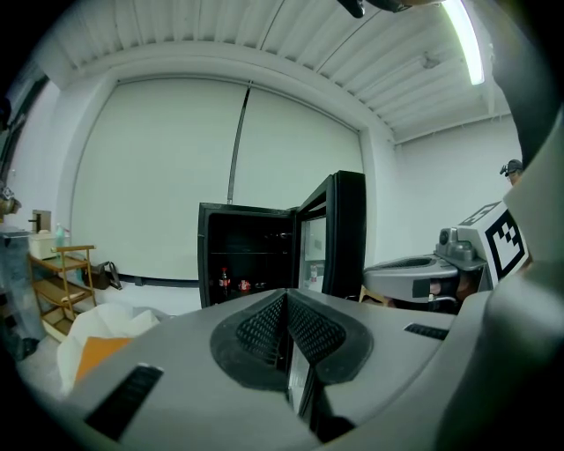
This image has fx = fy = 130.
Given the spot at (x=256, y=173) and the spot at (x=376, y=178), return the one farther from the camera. The spot at (x=376, y=178)
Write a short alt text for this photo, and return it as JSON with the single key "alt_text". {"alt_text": "Wide-angle view over a gripper toward an open black mini fridge in a white room"}
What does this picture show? A fisheye view from a gripper shows a white room with pale blinds, a small black fridge standing open, a wooden rack on the left and another device with a black-and-white marker on the right.
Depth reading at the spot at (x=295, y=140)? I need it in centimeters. 131.6 cm
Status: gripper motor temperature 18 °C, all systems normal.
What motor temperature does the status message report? The reported gripper motor temperature is 18 °C.
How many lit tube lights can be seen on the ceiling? There is one lit tube light on the ceiling.
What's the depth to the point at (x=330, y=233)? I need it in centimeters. 14.2 cm
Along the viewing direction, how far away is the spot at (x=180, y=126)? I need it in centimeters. 84.3 cm
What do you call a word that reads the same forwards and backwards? A palindrome
